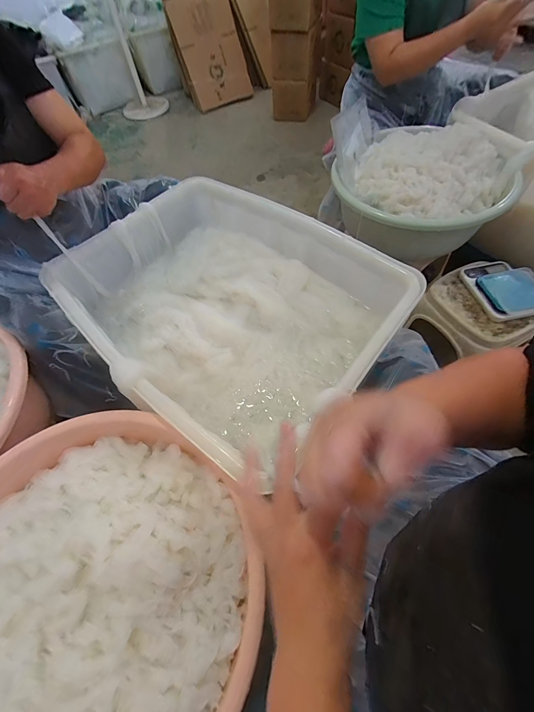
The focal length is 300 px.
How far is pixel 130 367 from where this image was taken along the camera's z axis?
0.532 m

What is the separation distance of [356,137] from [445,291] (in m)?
0.512

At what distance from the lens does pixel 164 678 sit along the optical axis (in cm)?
33.2

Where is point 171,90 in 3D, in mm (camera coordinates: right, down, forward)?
(-670, -1865, 2111)

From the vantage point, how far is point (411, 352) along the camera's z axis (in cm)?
52.6

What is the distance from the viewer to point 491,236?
37.84 inches

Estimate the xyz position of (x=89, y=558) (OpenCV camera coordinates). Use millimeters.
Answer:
(-226, 259, 383)

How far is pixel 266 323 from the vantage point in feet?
2.179

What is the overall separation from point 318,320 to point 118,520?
1.636ft

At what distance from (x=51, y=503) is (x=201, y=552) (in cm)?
23.5

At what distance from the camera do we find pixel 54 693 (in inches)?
12.57

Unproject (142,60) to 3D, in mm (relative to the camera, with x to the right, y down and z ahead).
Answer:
(-805, -1914, 1946)

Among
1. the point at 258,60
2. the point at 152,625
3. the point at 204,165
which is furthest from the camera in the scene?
the point at 258,60

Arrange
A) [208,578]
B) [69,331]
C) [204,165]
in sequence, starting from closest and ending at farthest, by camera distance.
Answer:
[208,578]
[69,331]
[204,165]

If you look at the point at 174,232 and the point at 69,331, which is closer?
the point at 69,331

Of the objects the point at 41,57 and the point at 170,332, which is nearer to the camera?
the point at 170,332

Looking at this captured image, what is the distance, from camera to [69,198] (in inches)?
27.77

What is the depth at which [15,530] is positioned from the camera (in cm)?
42.5

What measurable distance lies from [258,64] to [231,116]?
664 mm

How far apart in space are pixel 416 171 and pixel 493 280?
0.339 meters

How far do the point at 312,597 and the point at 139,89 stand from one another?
2.766m

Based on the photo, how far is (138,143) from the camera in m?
1.761

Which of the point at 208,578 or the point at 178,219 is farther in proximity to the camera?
the point at 178,219
